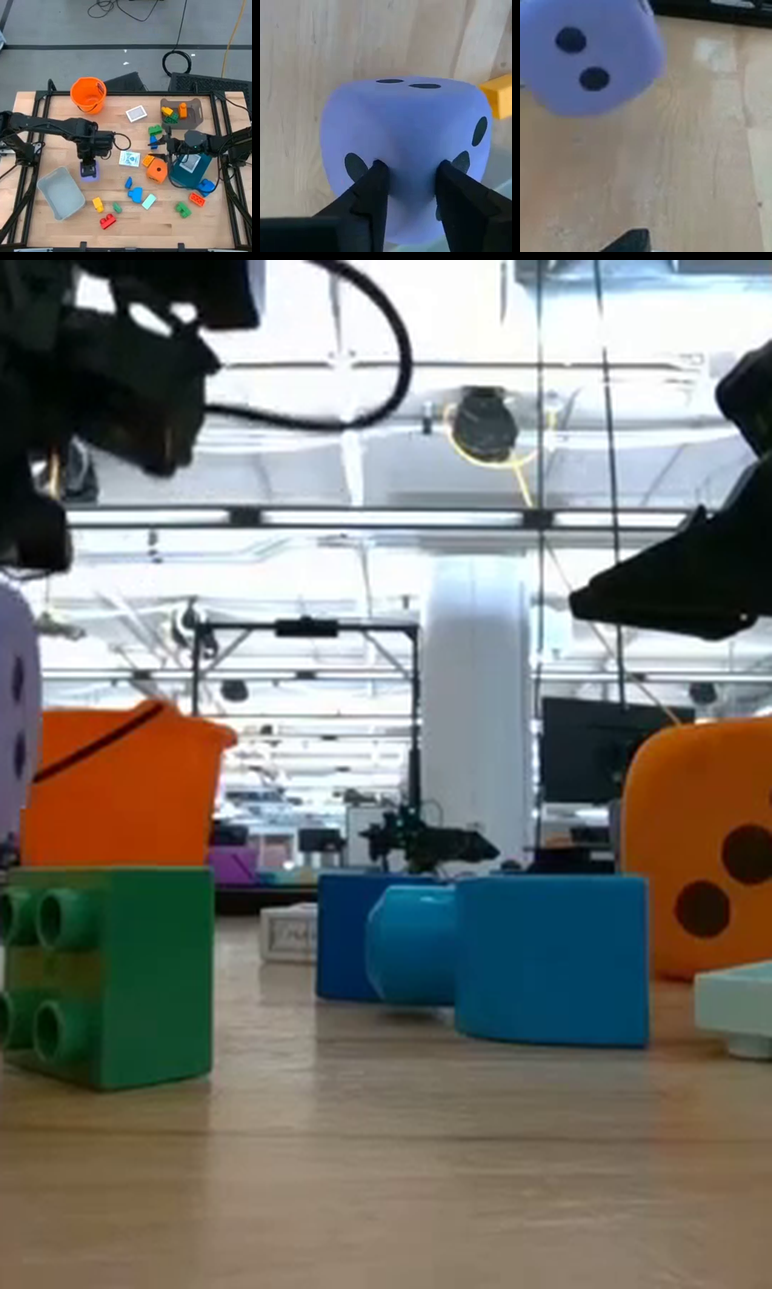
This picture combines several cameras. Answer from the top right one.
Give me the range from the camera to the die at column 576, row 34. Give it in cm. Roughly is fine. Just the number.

32

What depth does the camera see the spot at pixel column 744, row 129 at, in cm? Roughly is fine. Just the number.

42

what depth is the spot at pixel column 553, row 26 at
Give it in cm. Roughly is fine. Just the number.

32

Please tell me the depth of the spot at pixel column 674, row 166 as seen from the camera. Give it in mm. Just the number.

372

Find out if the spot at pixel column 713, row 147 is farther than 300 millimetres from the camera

yep

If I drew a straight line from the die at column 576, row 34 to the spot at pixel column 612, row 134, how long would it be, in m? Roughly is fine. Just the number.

0.10

